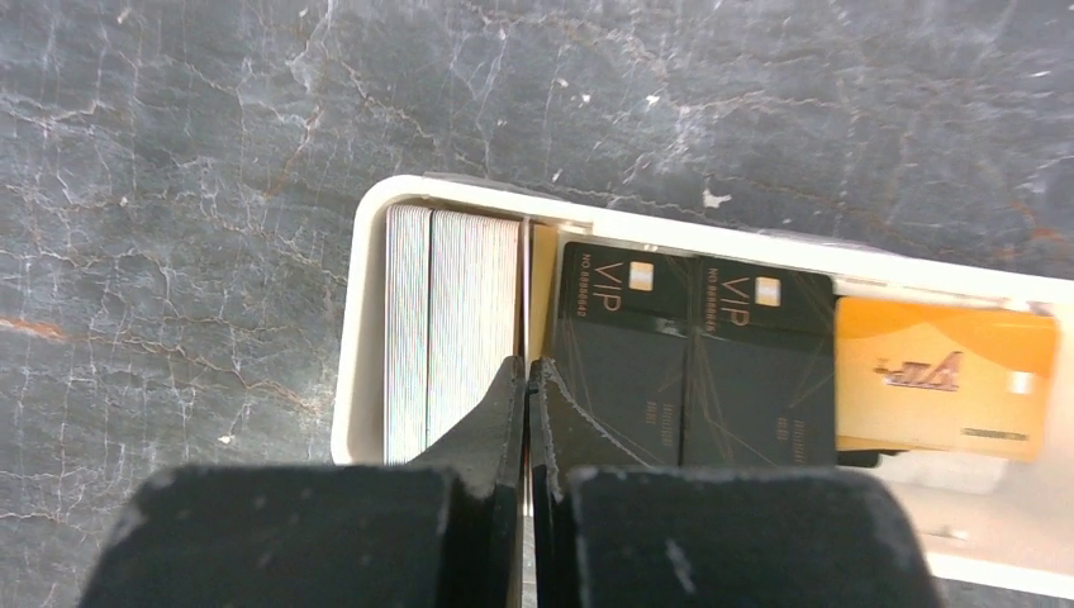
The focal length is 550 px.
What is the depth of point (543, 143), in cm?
21.7
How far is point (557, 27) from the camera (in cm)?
21.2
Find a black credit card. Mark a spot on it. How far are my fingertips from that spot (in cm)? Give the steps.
Where the fingertips would meet: pixel (528, 367), depth: about 15.0 cm
Black credit card: pixel (625, 285), depth: about 20.7 cm
Ahead = object depth - fingertip depth = 20.7 - 15.0 = 5.7 cm
Right of the fingertips: about 3.6 cm
Down from the fingertips: about -2.4 cm
Straight-line distance = sqrt(ahead^2 + right^2 + down^2) = sqrt(5.7^2 + 3.6^2 + (-2.4)^2) = 7.2 cm
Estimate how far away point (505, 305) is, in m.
0.168
